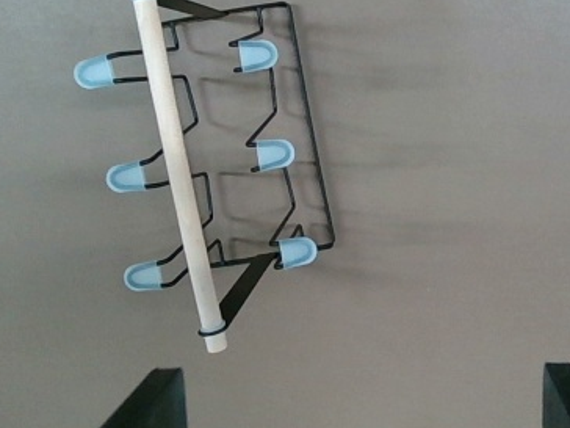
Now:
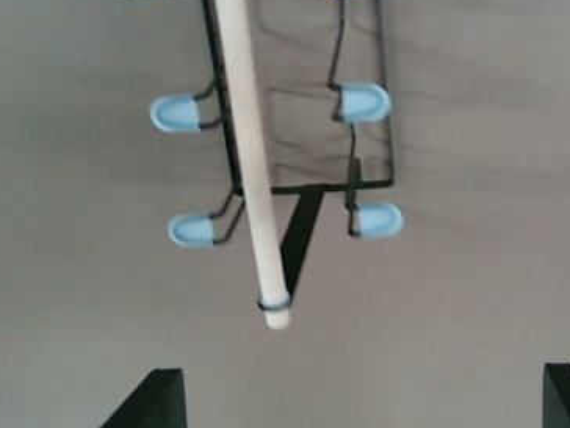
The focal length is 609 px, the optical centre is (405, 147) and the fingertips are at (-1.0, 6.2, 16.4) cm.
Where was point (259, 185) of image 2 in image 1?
[190, 222]
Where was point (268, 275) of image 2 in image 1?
[204, 303]
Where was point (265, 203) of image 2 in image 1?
[196, 237]
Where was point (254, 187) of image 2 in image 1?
[186, 224]
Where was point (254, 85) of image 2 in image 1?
[182, 142]
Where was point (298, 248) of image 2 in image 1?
[242, 295]
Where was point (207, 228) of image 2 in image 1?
[156, 273]
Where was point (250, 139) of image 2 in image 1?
[179, 182]
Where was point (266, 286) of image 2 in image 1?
[204, 314]
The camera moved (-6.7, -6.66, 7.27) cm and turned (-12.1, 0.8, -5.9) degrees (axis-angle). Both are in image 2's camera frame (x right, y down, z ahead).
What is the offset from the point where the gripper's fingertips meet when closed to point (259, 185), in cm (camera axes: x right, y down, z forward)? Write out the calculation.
In image 1: (190, 222)
Lens distortion: small
With the camera's turn undone = (190, 222) rotated by (12.1, -0.8, 5.9) degrees = (180, 70)
Parallax in y = 70 - 185 = -115 px
Pixels from centre = 70 - 147 = -77 px
Depth = (focal length · move down - pixels from centre · move ahead) / parallax = (609 · (-6.66) - (-77) · 7.27) / (-115) = (-4055.94 - (-559.79)) / (-115) = -3496.15 / (-115) = 30.4 cm
Right of the camera = (x - centre x) · depth / focal length = (259 - 405) · 30.4 / 609 = -7.3 cm
Down from the camera = (y - centre y) · depth / focal length = (185 - 147) · 30.4 / 609 = 1.9 cm
From the fingertips = (right, down, depth) - fingertips = (-7.3, 1.9, 30.4) - (-1.0, 6.2, 16.4) = (-6.3, -4.3, 14.0) cm
Between the fingers? no
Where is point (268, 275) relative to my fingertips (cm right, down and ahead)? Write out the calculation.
In image 1: (204, 303)
Lens distortion: small
With the camera's turn undone = (204, 303) rotated by (12.1, -0.8, 5.9) degrees = (192, 151)
Parallax in y = 151 - 275 = -124 px
Pixels from centre = 151 - 147 = 4 px
Depth = (focal length · move down - pixels from centre · move ahead) / parallax = (609 · (-6.66) - 4 · 7.27) / (-124) = (-4055.94 - 29.08) / (-124) = -4085.02 / (-124) = 32.9 cm
Right of the camera = (x - centre x) · depth / focal length = (268 - 405) · 32.9 / 609 = -7.4 cm
Down from the camera = (y - centre y) · depth / focal length = (275 - 147) · 32.9 / 609 = 6.9 cm
From the fingertips = (right, down, depth) - fingertips = (-7.4, 6.9, 32.9) - (-1.0, 6.2, 16.4) = (-6.4, 0.7, 16.5) cm
Between the fingers? no
